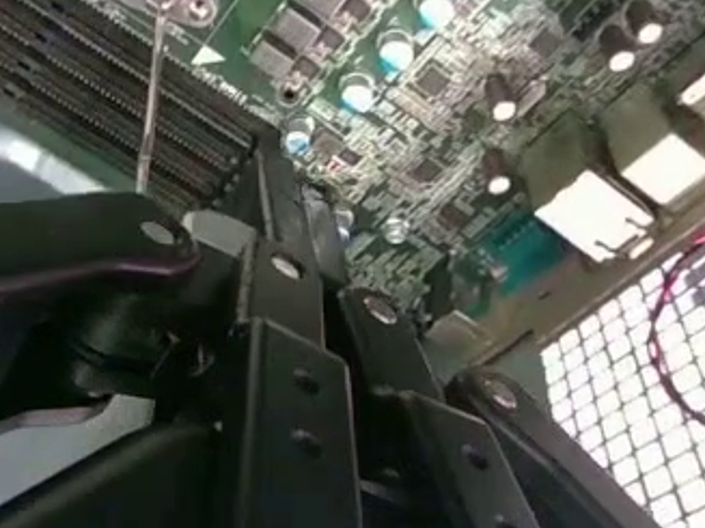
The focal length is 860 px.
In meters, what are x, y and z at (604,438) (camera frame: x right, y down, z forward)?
(0.054, 0.038, 0.196)

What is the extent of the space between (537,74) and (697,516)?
0.111m

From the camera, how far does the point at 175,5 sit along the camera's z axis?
8.30 inches

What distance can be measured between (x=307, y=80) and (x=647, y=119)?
8.3 centimetres

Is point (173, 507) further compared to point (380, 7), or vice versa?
point (380, 7)

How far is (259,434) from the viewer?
8.0 cm

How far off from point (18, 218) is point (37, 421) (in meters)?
0.026

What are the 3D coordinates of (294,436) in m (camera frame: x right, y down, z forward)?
(-0.006, 0.017, 0.084)

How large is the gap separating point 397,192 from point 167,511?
18.0cm

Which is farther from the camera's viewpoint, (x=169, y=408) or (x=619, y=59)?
(x=619, y=59)

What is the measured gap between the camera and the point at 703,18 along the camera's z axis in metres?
0.213

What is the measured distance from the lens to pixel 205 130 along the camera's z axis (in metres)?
0.232

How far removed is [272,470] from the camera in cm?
7.6

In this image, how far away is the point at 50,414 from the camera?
101mm

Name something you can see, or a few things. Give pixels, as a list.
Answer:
- thin wire lever [154, 70]

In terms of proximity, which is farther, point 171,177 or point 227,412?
point 171,177

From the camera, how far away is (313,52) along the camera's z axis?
0.722ft

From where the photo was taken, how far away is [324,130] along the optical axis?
23.3 cm
